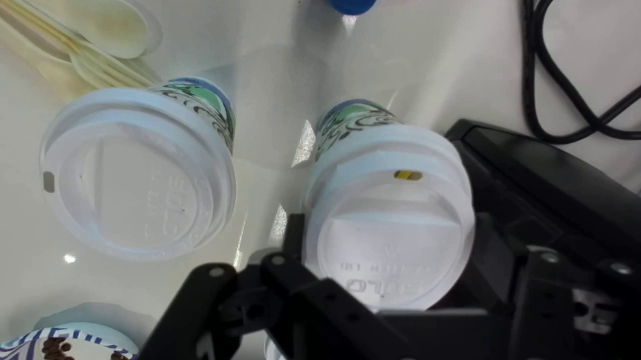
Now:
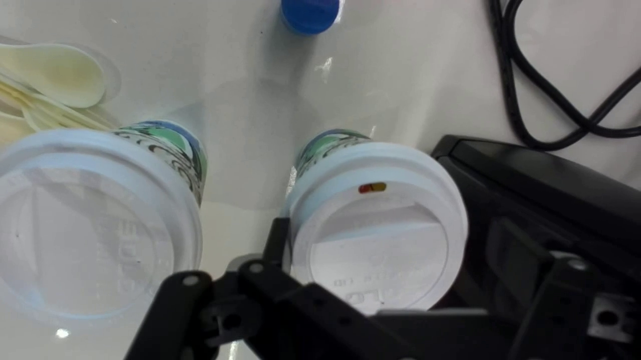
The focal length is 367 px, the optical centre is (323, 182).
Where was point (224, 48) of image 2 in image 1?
[261, 14]
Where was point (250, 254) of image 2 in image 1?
[265, 208]
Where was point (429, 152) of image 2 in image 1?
[444, 134]
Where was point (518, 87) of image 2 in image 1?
[537, 81]
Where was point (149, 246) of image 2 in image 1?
[193, 198]
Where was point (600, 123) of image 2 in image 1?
[609, 123]
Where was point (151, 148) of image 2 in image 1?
[195, 109]
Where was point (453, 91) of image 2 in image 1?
[474, 78]
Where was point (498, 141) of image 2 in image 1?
[510, 130]
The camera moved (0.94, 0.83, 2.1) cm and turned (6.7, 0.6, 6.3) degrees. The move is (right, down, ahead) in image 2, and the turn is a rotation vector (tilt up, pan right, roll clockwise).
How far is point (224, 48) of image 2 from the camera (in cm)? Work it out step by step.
Match in image 1: (261, 14)
Lens distortion: small
With the camera's turn undone = (261, 14) rotated by (-6.7, -0.6, -6.3) degrees = (245, 71)
Shift in y = 71 - 48 = 23 px
Pixels from centre = 71 - 182 = -111 px
Depth = (focal length · move down - pixels from centre · move ahead) / shift = (367 · 0.83 - (-111) · 2.1) / 23 = (304.61 - (-233.1)) / 23 = 537.71 / 23 = 23.4 cm
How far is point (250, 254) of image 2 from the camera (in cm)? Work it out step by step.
Match in image 1: (265, 208)
Lens distortion: small
With the camera's turn undone = (265, 208) rotated by (-6.7, -0.6, -6.3) degrees = (266, 258)
Shift in x = 266 - 250 = 16 px
Pixels from centre = 266 - 323 = -57 px
Depth = (focal length · move right - pixels from centre · move ahead) / shift = (367 · 0.94 - (-57) · 2.1) / 16 = (344.98 - (-119.7)) / 16 = 464.68 / 16 = 29.0 cm
